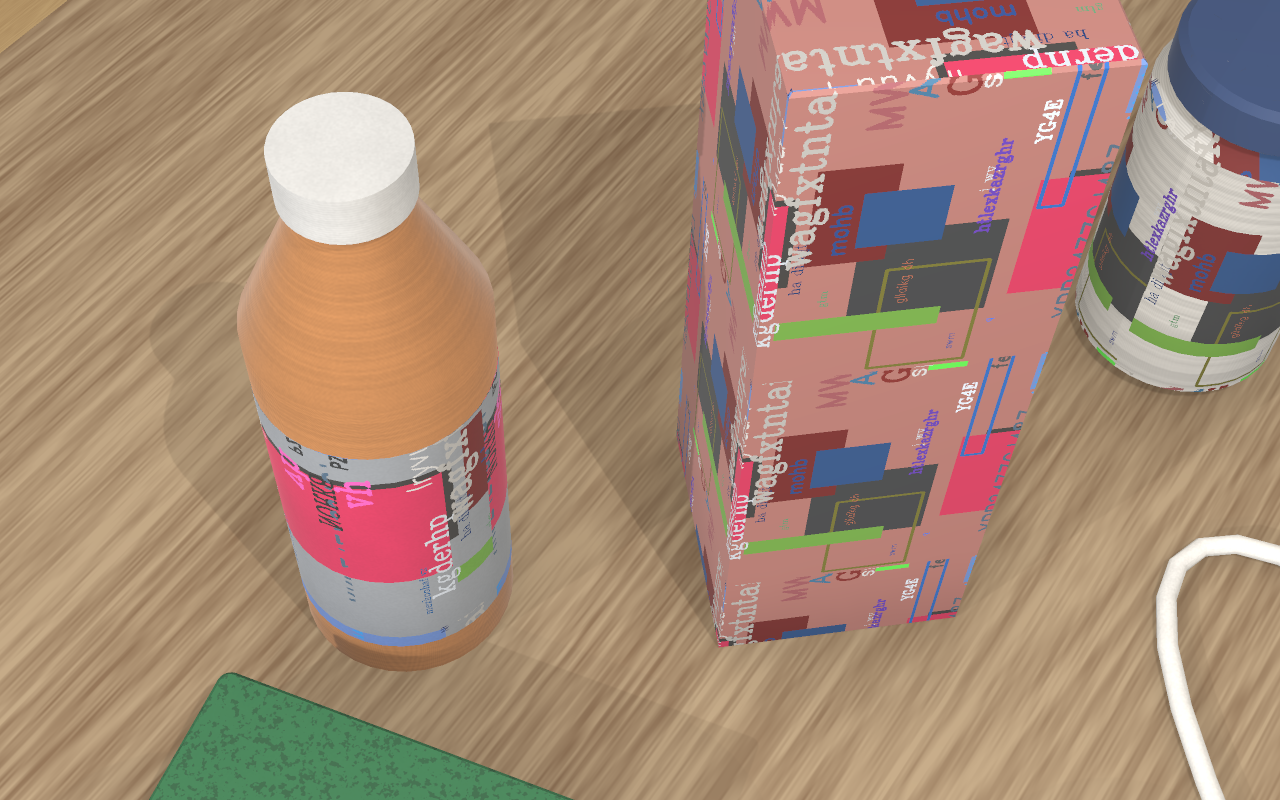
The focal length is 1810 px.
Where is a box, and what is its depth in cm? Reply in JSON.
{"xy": [879, 287], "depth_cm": 37.2}
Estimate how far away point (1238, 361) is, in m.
0.533
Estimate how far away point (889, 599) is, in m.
0.487
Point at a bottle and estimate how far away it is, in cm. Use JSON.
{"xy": [378, 391], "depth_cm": 38.7}
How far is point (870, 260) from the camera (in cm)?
36.4
